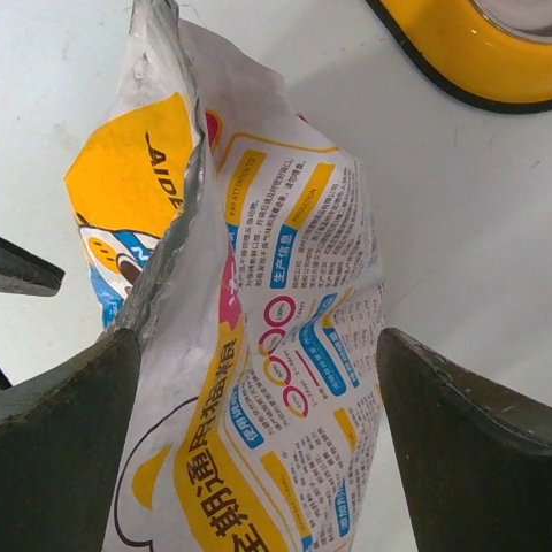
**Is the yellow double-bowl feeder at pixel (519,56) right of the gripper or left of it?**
Right, that's it.

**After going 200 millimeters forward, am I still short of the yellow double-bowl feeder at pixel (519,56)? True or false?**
true

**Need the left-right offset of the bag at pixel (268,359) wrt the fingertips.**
Looks like 7 millimeters to the right.

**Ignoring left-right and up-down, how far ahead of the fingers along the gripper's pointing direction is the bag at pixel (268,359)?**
52 millimeters.

